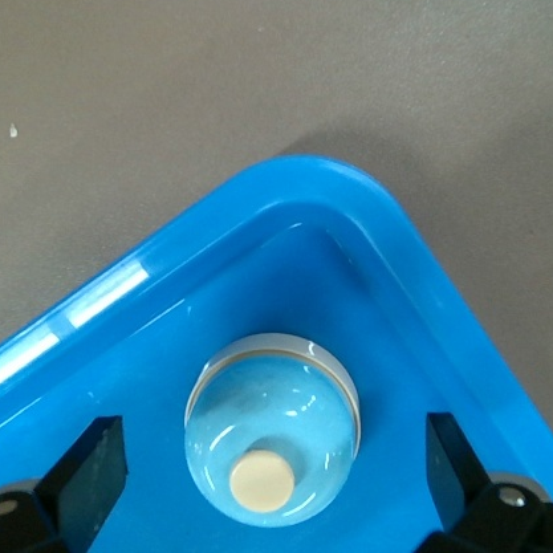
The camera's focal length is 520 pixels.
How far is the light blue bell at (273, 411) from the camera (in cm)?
17.2
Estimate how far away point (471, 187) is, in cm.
18.2
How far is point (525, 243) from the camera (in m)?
0.185
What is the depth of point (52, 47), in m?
0.181
